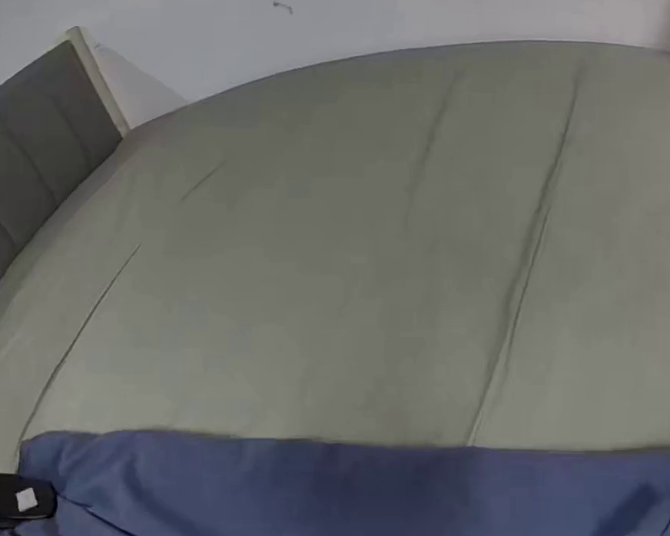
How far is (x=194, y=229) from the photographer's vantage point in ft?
1.804

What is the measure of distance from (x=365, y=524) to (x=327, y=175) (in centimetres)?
40.8

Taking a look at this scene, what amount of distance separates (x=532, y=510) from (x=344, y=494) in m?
0.110

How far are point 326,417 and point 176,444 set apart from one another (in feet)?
0.407

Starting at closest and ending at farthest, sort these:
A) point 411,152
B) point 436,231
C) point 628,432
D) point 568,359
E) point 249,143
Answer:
point 628,432
point 568,359
point 436,231
point 411,152
point 249,143

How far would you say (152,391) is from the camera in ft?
1.194

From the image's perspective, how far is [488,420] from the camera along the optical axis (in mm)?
242

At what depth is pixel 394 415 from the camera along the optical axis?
0.876 ft

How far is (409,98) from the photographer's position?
0.665 m

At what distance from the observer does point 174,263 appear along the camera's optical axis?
507mm

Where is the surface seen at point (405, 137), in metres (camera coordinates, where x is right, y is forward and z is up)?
(0.083, 0.557, 0.172)

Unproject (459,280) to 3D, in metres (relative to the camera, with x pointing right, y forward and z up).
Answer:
(0.098, 0.338, -0.008)

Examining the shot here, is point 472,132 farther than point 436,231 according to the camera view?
Yes

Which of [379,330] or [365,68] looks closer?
[379,330]

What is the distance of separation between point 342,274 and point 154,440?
0.208 m

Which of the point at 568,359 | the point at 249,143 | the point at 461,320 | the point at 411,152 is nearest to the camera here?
the point at 568,359

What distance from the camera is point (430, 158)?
0.496 m

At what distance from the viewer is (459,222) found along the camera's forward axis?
0.393 meters

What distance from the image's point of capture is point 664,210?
1.102 ft

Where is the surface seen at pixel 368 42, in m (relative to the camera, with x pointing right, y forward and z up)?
(0.048, 0.965, 0.531)

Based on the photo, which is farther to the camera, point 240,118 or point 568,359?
point 240,118

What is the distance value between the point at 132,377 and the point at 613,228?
18.09 inches

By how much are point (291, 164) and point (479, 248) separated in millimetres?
319
